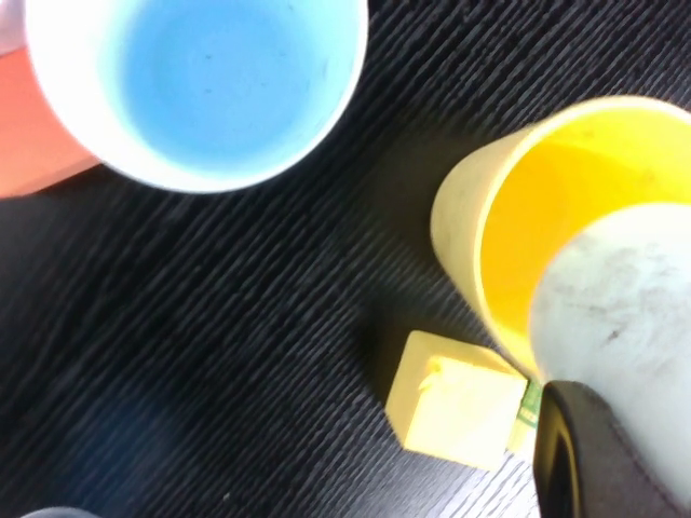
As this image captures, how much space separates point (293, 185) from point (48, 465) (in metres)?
0.147

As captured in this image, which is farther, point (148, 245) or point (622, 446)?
point (148, 245)

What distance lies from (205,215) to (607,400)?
0.616ft

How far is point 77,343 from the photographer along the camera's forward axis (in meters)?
0.258

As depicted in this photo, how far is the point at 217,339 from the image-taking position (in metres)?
0.264

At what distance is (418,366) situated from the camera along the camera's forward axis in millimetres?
246

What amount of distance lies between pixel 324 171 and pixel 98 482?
0.153 metres

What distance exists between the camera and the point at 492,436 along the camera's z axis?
242 millimetres

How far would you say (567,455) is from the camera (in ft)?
0.312

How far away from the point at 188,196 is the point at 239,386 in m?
0.079

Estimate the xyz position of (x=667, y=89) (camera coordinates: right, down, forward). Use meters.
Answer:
(0.133, -0.074, 0.276)

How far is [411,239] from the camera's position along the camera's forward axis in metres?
0.271

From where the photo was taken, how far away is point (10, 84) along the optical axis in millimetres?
200

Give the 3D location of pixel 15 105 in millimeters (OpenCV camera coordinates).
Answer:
(-101, -49, 202)

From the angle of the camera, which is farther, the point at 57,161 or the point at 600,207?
the point at 600,207

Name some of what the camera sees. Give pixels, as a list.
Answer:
- light blue cup [199, 85]

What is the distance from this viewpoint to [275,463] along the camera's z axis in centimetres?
27.2

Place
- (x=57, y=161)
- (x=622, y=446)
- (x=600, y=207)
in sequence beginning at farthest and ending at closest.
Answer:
(x=600, y=207), (x=57, y=161), (x=622, y=446)
